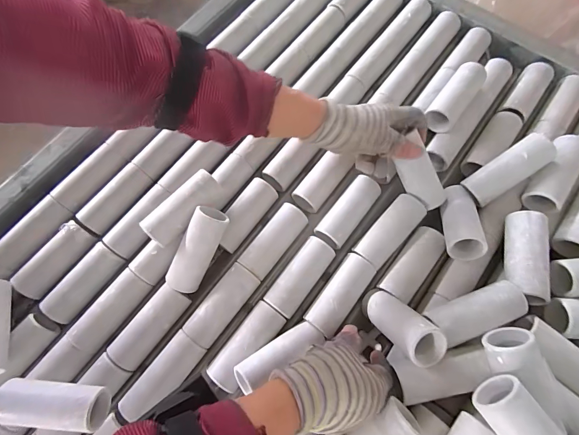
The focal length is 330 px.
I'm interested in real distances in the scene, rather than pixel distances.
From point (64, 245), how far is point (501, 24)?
71.8cm

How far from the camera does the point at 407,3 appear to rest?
554 mm

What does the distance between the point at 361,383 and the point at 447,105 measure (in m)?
0.37

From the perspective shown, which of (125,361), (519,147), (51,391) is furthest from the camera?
(519,147)

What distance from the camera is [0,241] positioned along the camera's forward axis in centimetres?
41.7

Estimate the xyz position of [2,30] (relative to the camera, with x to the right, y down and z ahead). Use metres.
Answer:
(-0.146, -0.095, 0.168)

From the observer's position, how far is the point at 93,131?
0.46 meters

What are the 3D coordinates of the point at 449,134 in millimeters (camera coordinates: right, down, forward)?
(219, -113, 462)

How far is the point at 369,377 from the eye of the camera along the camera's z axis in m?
0.30

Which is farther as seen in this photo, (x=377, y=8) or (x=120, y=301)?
(x=377, y=8)

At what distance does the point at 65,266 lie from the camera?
16.22 inches

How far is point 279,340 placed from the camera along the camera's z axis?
0.37m

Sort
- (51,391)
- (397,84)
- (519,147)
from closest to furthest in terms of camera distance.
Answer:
1. (51,391)
2. (519,147)
3. (397,84)

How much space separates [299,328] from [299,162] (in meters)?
0.21

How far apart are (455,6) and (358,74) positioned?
0.698 feet

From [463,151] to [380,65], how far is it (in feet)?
0.59

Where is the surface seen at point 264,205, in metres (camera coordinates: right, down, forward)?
(-0.033, -0.015, 0.441)

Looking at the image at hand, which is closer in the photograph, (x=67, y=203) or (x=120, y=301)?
(x=120, y=301)

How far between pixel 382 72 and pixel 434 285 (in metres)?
0.32

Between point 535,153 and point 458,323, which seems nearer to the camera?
point 458,323

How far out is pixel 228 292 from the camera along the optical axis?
39.3 centimetres

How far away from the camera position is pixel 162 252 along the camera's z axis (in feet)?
1.32

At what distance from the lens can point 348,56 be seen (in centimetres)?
51.2
